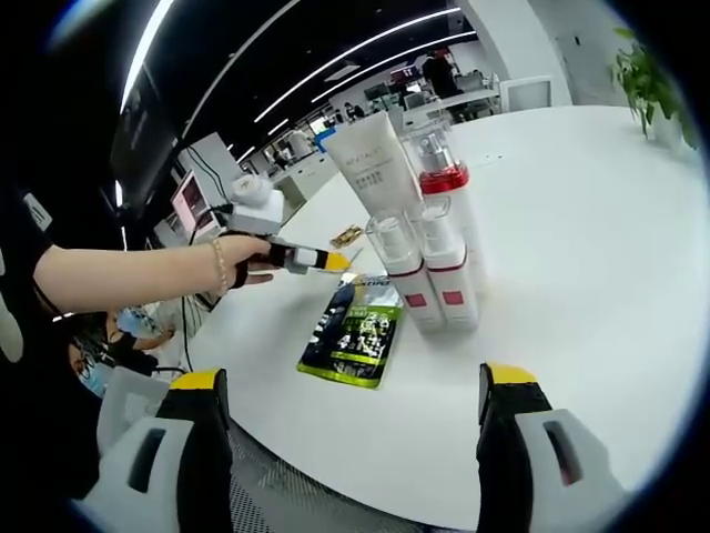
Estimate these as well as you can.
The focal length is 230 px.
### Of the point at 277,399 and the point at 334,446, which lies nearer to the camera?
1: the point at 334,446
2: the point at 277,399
1: the point at 334,446

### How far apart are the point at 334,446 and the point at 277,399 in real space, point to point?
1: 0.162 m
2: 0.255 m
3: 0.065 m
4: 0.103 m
4: 0.103 m

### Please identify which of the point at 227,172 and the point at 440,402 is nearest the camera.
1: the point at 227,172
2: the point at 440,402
2: the point at 440,402

